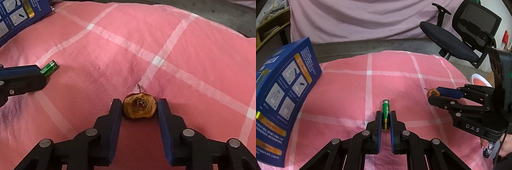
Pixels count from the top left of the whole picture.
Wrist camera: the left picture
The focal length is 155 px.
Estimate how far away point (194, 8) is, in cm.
95.8
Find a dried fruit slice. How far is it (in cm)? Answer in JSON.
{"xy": [138, 105], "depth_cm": 11.7}
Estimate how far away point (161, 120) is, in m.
0.097
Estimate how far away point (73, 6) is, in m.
0.237
